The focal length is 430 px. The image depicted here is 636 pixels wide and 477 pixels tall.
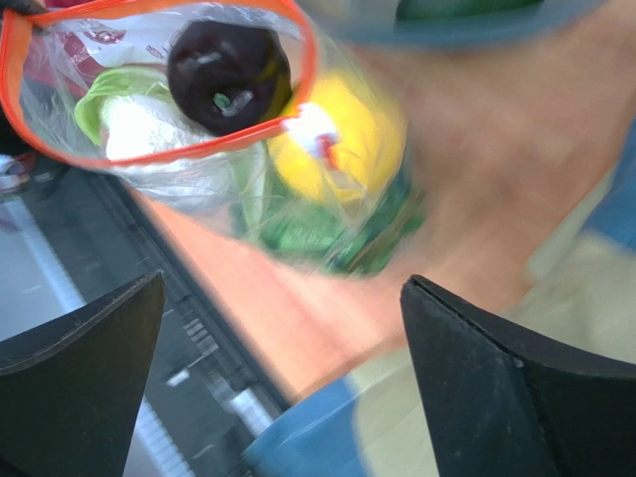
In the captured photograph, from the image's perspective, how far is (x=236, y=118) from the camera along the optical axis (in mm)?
210

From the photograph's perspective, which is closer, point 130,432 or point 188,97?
point 130,432

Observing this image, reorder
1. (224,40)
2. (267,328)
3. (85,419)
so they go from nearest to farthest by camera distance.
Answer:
(85,419) → (224,40) → (267,328)

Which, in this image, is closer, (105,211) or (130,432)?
(130,432)

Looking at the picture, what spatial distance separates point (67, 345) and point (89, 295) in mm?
466

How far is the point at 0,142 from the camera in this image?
19.75 inches

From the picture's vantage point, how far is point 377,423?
0.921ft

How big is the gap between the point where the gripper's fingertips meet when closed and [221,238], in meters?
0.29

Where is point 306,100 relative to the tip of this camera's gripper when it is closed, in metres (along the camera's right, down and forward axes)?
(0.008, -0.081, 0.049)

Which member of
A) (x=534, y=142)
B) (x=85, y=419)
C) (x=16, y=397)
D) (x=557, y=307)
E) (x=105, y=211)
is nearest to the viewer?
(x=16, y=397)

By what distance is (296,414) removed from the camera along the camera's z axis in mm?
346

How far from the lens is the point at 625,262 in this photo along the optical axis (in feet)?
0.72

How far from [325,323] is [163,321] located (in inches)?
7.34

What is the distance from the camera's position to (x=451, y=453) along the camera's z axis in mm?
110

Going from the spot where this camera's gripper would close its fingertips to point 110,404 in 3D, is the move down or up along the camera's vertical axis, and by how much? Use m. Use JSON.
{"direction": "down", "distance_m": 0.025}

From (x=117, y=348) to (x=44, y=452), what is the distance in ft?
0.12

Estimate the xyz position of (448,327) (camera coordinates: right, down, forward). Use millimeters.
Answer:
(33, 22, 111)

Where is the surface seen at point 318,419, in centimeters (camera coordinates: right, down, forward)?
(0.0, 14.2, 33.7)

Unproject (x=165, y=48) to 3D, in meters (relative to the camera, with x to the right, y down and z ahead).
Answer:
(-0.082, -0.102, 0.222)

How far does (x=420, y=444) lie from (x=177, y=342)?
0.28 meters

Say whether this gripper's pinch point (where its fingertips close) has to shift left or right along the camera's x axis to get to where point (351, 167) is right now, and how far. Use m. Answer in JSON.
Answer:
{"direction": "right", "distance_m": 0.030}

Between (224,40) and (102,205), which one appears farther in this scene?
(102,205)

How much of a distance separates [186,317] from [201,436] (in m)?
0.12

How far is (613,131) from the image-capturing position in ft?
1.01

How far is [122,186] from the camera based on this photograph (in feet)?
1.60

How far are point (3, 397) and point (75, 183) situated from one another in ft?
1.73

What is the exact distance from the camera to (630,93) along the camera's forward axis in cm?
30.7
